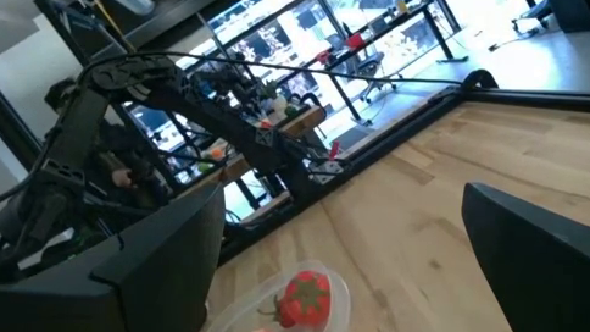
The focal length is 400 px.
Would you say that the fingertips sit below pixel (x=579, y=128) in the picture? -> Yep.
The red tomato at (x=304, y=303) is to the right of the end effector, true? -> nope
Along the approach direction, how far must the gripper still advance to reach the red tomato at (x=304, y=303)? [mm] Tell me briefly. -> Around 221 millimetres to go.
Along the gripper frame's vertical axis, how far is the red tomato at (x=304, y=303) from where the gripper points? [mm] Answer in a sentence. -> It's 251 millimetres down.
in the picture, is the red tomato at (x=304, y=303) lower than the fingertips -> Yep.
